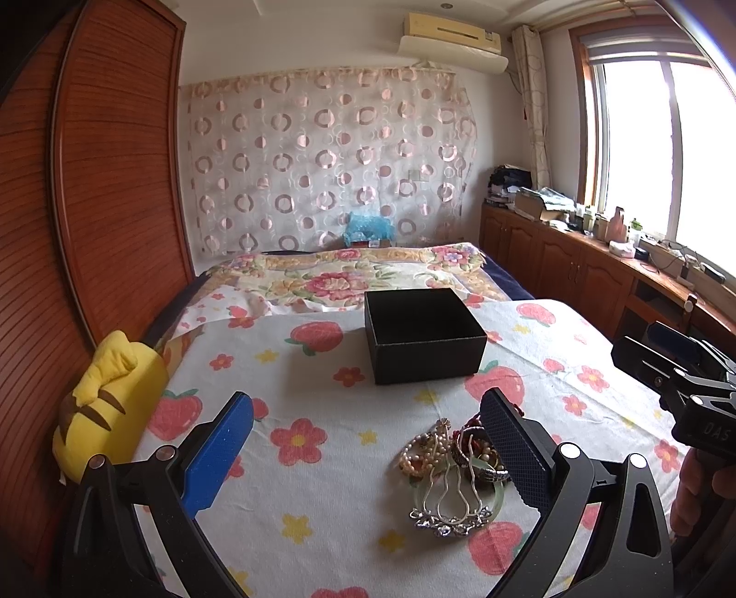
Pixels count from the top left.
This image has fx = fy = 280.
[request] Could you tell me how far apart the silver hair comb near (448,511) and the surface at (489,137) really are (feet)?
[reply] ~8.2 ft
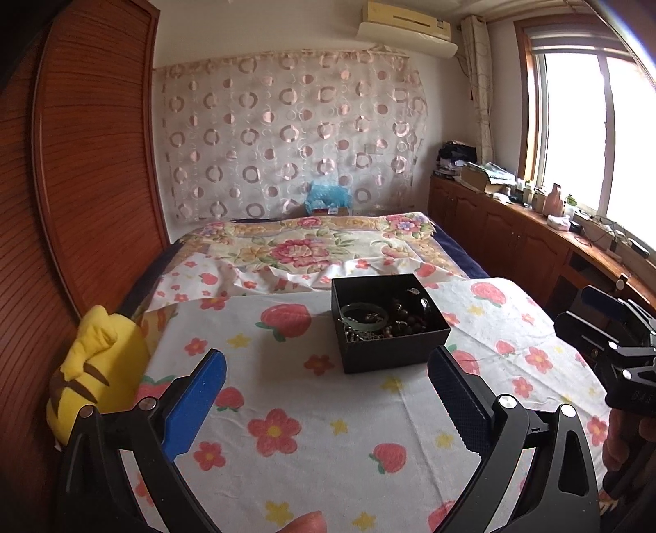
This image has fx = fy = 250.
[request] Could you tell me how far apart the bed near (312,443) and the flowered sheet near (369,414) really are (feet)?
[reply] ~0.2 ft
